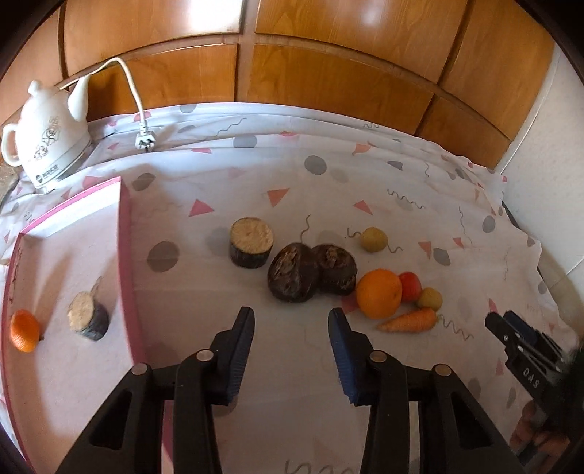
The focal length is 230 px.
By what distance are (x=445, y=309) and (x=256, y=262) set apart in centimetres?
20.1

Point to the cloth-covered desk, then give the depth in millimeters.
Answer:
[255,175], 251 millimeters

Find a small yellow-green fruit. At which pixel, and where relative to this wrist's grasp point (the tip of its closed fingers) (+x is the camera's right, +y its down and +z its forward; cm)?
[430,298], offset (13.0, 0.7, 4.6)

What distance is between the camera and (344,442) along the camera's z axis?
113 mm

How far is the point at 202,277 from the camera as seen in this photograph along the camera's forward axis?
16.9 centimetres

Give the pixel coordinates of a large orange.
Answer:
(379, 293)

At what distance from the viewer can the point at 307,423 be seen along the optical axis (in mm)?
120

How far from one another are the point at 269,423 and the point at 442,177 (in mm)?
428

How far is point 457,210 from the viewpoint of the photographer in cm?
27.5

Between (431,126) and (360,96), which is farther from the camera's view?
(431,126)

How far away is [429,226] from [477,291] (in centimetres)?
11.5

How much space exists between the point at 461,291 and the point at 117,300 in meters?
0.355

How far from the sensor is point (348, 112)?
1.175 feet

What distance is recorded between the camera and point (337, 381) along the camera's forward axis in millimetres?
142

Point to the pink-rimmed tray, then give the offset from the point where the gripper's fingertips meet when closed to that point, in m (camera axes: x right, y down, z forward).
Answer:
(126, 255), offset (-0.136, -0.033, 0.019)

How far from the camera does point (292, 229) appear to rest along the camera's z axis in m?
0.216

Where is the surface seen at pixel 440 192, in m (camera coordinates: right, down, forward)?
(0.247, -0.101, 0.298)

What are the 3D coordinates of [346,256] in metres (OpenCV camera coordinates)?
(0.046, 0.002, 0.181)

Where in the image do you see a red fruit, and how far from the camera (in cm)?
[410, 286], 17.9 cm

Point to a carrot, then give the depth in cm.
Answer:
[408,321], 16.7 cm

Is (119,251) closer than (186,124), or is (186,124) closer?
(119,251)

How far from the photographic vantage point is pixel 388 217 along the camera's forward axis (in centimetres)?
25.6

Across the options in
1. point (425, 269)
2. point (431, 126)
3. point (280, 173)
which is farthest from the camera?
point (431, 126)
